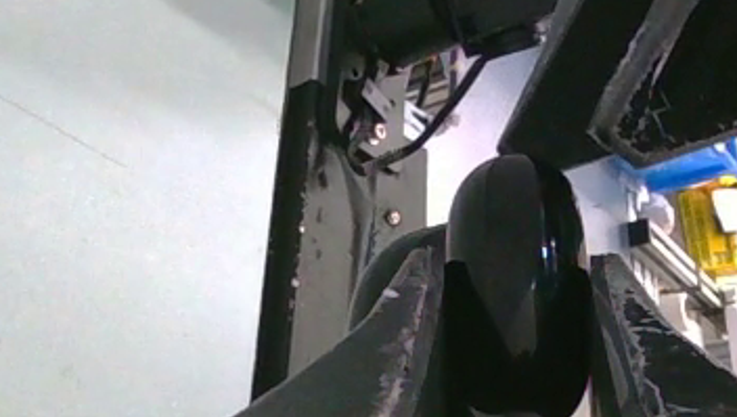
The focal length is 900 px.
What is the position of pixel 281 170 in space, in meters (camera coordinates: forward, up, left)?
(0.537, 0.022, 0.047)

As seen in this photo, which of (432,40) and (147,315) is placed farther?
(432,40)

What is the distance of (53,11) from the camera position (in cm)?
42.2

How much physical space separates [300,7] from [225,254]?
196 millimetres

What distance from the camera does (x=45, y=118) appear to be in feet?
1.33

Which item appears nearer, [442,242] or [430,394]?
[430,394]

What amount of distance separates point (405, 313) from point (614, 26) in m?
0.11

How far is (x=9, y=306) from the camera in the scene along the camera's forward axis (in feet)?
1.22

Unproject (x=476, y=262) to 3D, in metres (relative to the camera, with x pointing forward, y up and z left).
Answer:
(0.141, -0.008, -0.017)

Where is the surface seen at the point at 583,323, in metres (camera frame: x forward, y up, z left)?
(0.136, -0.018, -0.033)

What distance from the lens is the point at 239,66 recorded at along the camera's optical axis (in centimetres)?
51.4

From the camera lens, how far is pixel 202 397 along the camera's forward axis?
438mm

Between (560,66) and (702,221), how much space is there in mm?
3747

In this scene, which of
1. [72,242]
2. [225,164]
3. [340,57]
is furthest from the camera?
[340,57]

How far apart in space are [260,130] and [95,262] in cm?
13.7

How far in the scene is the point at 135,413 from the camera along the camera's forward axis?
0.41 meters

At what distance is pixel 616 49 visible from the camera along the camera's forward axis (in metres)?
0.20

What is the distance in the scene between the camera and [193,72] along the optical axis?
19.08 inches

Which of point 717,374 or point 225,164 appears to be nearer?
point 717,374

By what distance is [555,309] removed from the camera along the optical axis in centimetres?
13.4

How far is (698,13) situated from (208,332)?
33.3cm

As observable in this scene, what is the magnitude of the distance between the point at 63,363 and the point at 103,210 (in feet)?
0.22

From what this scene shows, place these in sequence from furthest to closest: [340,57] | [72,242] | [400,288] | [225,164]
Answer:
[340,57]
[225,164]
[72,242]
[400,288]
